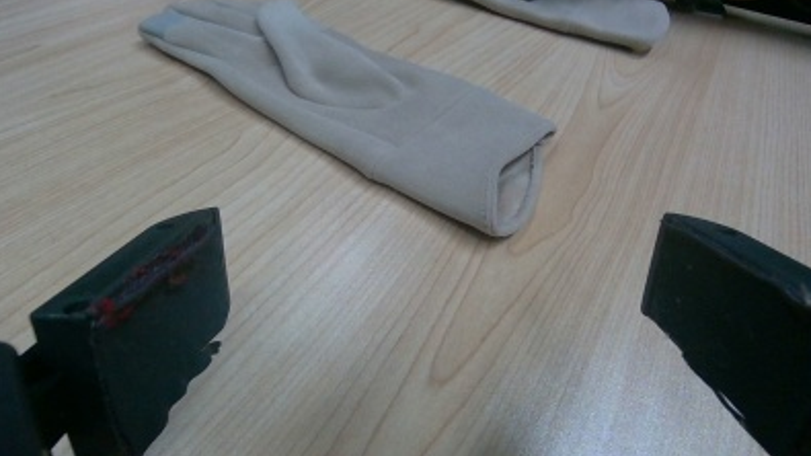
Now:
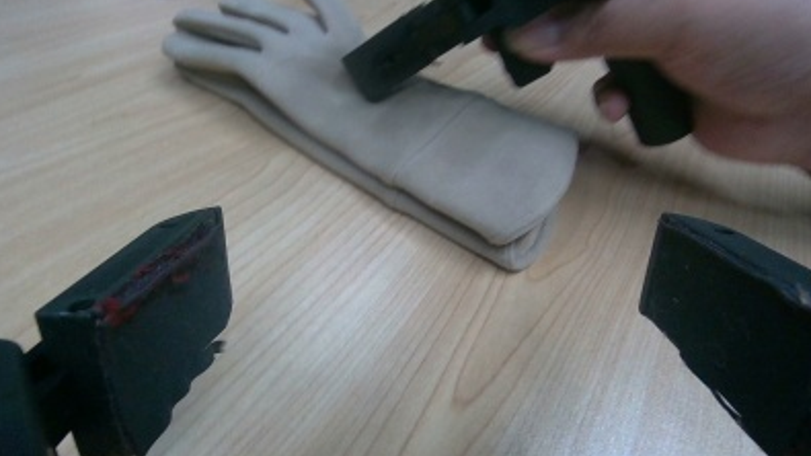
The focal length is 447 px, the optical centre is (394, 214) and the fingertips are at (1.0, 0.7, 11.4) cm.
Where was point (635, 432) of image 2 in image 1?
[615, 407]
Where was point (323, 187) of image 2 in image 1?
[298, 160]
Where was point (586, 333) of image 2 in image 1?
[567, 308]
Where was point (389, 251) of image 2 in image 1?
[366, 226]
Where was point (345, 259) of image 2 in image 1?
[320, 235]
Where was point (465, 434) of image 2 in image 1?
[441, 413]
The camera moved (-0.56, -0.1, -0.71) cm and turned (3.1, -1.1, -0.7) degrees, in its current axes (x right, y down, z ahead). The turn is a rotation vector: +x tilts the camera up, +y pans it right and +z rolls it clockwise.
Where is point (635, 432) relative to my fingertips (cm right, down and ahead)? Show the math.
Same point in image 1: (615, 407)
Lens distortion: small
Corrected for the turn = (615, 407) rotated by (-3.1, 1.1, 0.7) degrees = (629, 441)
Parallax in y = 441 - 432 = 9 px, too small to triangulate
Depth ≈ 13.0 cm
Right of the camera = (x - centre x) * depth / focal length = (635 - 394) * 13.0 / 447 = 7.0 cm
Down from the camera = (y - centre y) * depth / focal length = (432 - 214) * 13.0 / 447 = 6.3 cm
Offset = (right, down, depth) - fingertips = (7.0, 6.3, 13.0) - (1.0, 0.7, 11.4) = (6.0, 5.6, 1.6) cm
Between the fingers? no
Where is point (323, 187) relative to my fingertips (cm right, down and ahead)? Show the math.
Same point in image 1: (298, 160)
Lens distortion: small
Corrected for the turn = (298, 160) rotated by (-3.1, 1.1, 0.7) degrees = (308, 183)
Parallax in x = 308 - 323 = -15 px
Pixels from centre = 308 - 394 = -86 px
Depth = (focal length * move right - pixels from centre * move ahead) / parallax = (447 * (-0.56) - (-86) * (-0.71)) / (-15) = (-250.32 - 61.06) / (-15) = -311.38 / (-15) = 20.8 cm
Right of the camera = (x - centre x) * depth / focal length = (323 - 394) * 20.8 / 447 = -3.3 cm
Down from the camera = (y - centre y) * depth / focal length = (187 - 214) * 20.8 / 447 = -1.3 cm
Offset = (right, down, depth) - fingertips = (-3.3, -1.3, 20.8) - (1.0, 0.7, 11.4) = (-4.3, -2.0, 9.4) cm
Between the fingers? no
